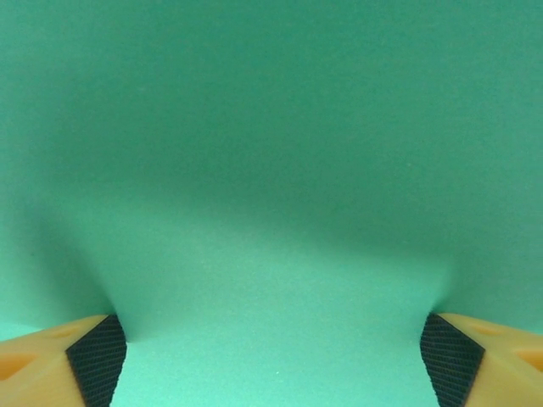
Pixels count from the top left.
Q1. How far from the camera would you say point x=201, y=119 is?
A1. Around 0.062 meters.

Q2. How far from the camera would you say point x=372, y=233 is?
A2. Around 0.075 meters.

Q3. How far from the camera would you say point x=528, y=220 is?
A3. Around 0.072 meters.

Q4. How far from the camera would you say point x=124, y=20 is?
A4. Around 0.053 meters.

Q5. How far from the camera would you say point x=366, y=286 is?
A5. Around 0.083 meters.

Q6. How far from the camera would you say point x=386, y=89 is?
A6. Around 0.059 meters.

